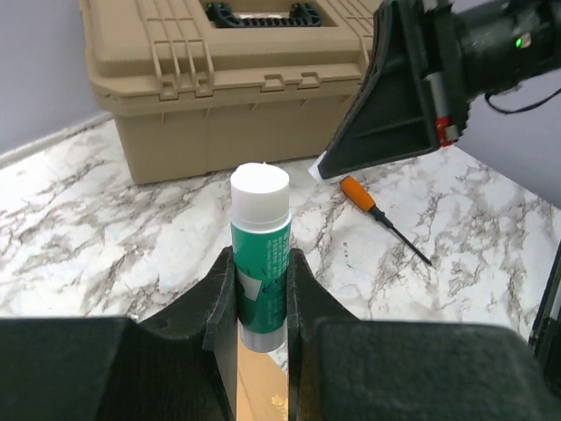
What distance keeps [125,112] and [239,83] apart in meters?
0.13

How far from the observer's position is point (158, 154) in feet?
1.57

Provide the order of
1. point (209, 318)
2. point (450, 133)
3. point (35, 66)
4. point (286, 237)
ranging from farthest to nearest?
point (35, 66), point (450, 133), point (286, 237), point (209, 318)

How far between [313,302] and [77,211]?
488 mm

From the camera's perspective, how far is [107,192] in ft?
1.67

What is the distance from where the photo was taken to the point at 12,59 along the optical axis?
0.47 metres

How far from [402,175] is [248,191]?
595 mm

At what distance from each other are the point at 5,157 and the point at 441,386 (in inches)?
25.50

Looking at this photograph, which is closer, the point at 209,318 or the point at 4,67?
the point at 209,318

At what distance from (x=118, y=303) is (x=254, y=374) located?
0.42m

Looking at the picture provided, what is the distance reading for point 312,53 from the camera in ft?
1.44

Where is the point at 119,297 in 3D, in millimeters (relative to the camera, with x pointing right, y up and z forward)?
(-193, -104, 423)

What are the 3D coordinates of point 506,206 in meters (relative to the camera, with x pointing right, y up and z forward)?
(0.412, 0.008, 0.641)

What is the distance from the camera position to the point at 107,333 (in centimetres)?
3.4

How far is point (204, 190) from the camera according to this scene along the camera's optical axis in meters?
0.54

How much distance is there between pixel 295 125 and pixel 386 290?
0.27 m

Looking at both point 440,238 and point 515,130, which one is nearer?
point 440,238

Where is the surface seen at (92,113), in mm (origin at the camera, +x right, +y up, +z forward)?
(-317, 163, 598)

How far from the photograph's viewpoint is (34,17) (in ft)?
1.50

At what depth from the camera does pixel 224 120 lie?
47.2 cm

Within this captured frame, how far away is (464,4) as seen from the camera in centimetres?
61.1

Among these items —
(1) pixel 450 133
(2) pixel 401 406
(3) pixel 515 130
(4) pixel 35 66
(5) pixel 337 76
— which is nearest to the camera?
(2) pixel 401 406

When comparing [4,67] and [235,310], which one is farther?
[4,67]
